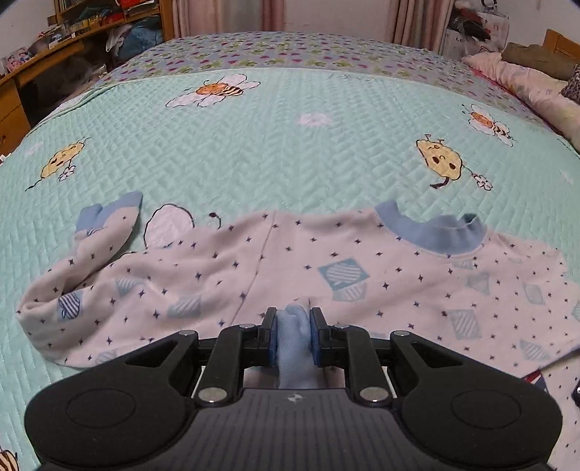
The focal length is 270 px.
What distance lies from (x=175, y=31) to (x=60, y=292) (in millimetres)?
2099

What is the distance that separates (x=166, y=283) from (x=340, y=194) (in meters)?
0.178

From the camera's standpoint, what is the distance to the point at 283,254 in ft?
0.681

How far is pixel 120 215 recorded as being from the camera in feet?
0.691

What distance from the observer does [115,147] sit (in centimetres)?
32.9

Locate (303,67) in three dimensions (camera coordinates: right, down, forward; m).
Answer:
(0.033, -0.415, 0.587)

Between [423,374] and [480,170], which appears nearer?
[423,374]

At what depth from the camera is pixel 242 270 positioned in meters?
0.194

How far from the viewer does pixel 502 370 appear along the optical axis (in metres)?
0.142

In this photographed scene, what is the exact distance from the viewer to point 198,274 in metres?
0.183

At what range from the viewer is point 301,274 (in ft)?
0.648

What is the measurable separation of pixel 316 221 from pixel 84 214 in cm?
23.8

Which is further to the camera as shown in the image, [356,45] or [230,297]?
[356,45]

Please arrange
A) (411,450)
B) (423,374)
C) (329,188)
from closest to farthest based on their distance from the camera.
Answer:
(411,450)
(423,374)
(329,188)

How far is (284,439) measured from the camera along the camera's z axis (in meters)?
0.045

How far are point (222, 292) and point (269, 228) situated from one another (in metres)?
0.066

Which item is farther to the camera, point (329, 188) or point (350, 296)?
point (329, 188)

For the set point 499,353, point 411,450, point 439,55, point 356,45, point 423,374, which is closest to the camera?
point 411,450

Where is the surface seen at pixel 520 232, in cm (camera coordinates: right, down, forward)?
(27.3, -0.8, 24.1)

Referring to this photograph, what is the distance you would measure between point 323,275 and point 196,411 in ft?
0.499

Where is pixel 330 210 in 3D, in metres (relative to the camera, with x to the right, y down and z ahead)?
(0.037, -0.023, 0.250)

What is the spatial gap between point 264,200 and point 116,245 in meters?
0.141

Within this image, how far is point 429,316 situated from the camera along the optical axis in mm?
175
